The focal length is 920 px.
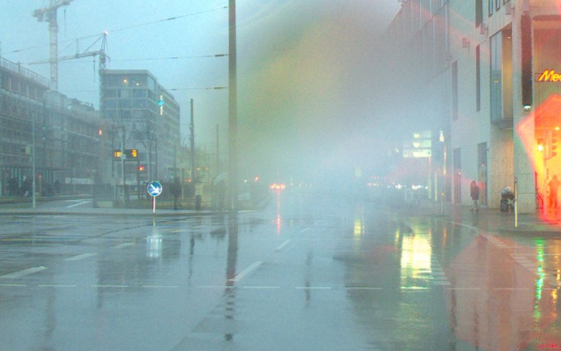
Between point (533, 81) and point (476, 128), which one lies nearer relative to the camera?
point (533, 81)

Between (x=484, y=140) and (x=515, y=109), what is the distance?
23.5 feet

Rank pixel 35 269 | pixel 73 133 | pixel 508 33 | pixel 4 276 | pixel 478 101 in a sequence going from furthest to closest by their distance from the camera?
pixel 478 101 → pixel 508 33 → pixel 73 133 → pixel 35 269 → pixel 4 276

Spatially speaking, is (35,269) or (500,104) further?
(500,104)

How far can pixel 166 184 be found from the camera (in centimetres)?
3974

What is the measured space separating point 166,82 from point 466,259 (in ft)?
80.4

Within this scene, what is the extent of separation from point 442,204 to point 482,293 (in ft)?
22.0

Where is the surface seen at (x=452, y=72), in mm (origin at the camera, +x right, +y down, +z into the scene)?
(11627, -6656, 61554)

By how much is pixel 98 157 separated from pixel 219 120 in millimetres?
5252

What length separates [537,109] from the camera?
157ft

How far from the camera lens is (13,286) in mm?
12900

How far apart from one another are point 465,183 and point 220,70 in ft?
76.3

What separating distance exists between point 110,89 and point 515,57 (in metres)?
19.7

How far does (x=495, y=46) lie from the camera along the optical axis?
49.8 metres

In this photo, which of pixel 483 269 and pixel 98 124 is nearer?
pixel 98 124

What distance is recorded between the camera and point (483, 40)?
171ft

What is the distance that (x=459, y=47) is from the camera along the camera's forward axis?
5911cm

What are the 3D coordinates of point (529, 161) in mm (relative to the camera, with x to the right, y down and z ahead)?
(12239, -656, 44505)

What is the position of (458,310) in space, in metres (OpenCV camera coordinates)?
(10.84, 7.85, 55.57)

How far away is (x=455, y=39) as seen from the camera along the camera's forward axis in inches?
2377

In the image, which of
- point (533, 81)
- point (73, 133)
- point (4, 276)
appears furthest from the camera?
point (533, 81)

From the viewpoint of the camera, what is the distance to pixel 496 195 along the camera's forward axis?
5029cm

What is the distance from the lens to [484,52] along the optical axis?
52027 mm
